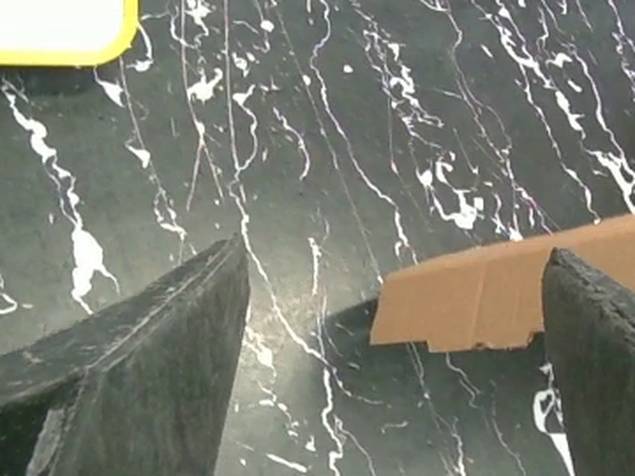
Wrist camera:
Estimate the distance from the camera to the spot at pixel (179,50). (in mm) Number only.
343

Is the camera more than 200 millimeters away from the spot at pixel (127,395)? Write 1 for yes and 0 for no.
0

Looking at this photo, is the spot at pixel (519,365) or the spot at pixel (36,159) farther from where the picture was taken?
spot at pixel (519,365)

Between the spot at pixel (36,159) and the spot at pixel (127,395), what's the distance? (in mm) Number only.
234

Which lies at the greater depth: the spot at pixel (166,311) or the spot at pixel (408,334)?
spot at pixel (408,334)

What's the depth to the spot at pixel (325,231)? (in mm) Number only.
340

